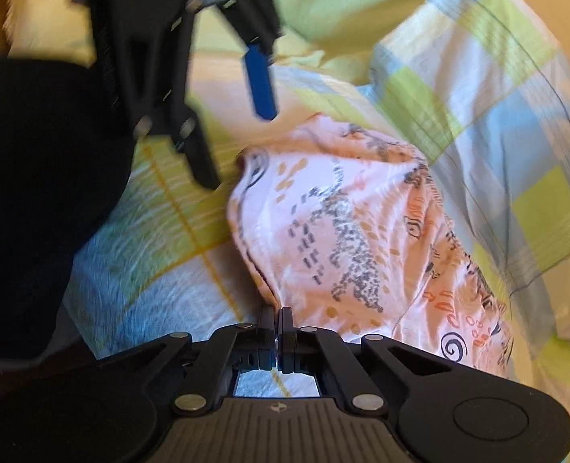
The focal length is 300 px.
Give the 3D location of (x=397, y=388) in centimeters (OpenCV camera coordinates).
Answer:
(2.8, 3.8, 6.3)

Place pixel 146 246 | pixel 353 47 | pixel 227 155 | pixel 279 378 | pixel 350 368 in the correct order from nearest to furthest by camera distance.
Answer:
pixel 350 368 < pixel 279 378 < pixel 146 246 < pixel 227 155 < pixel 353 47

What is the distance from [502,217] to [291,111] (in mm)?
442

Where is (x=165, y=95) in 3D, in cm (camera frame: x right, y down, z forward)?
(-5.1, -5.9, 11.4)

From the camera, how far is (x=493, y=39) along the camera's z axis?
0.36 m

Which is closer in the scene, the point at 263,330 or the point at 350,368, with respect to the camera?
the point at 350,368

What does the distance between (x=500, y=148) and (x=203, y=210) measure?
0.51 meters

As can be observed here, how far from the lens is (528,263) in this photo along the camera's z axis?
17.89 inches

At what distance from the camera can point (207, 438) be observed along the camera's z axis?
0.04 metres

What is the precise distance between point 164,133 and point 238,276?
94mm

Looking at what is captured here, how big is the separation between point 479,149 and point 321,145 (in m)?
0.36

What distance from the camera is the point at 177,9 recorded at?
0.311 ft

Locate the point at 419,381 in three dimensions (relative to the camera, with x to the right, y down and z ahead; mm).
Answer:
(32, 35, 60)

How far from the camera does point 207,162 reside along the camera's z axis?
150 mm

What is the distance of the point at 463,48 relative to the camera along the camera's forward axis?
398mm

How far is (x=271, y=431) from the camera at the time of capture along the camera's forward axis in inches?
1.85

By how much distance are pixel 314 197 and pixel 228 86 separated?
147 mm

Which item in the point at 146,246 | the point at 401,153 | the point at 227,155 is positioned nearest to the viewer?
the point at 146,246

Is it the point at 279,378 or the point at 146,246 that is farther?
the point at 146,246

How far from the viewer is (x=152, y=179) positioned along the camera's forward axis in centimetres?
18.9

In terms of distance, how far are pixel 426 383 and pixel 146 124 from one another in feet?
0.43

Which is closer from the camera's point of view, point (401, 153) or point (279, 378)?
point (279, 378)

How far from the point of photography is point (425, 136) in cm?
49.9
